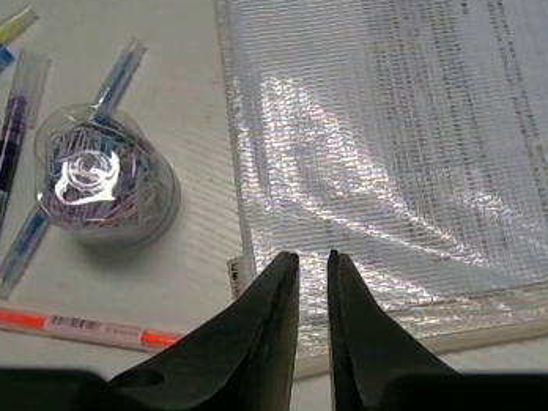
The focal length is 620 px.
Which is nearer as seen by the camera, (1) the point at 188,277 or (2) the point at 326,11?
(1) the point at 188,277

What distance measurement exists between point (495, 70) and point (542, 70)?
0.085ft

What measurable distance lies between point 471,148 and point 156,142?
0.552 ft

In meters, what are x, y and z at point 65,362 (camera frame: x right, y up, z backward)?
(-0.100, -0.076, -0.309)

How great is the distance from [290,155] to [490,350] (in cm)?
14.0

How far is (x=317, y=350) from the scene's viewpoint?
292 mm

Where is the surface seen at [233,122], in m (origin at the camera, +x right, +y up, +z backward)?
(-0.021, 0.045, -0.335)

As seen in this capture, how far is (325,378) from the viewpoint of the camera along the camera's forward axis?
290 millimetres

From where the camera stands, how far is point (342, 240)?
0.308 m

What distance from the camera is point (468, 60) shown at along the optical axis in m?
0.330

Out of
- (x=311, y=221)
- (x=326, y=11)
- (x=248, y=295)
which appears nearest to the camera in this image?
(x=248, y=295)

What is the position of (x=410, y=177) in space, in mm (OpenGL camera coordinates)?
(71, 15, -314)

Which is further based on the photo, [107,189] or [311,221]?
[311,221]

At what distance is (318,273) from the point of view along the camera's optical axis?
0.304 m

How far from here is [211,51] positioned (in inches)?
13.91

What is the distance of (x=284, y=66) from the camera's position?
341 millimetres

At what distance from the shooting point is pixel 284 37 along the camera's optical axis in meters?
0.347

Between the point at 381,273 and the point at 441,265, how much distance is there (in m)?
0.030

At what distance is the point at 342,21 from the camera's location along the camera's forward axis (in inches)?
13.63

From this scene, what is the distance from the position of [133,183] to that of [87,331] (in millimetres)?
78

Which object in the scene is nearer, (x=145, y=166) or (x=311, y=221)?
(x=145, y=166)

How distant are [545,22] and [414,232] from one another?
14.5 centimetres

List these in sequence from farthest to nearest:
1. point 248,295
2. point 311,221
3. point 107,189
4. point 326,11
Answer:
point 326,11 > point 311,221 > point 107,189 > point 248,295
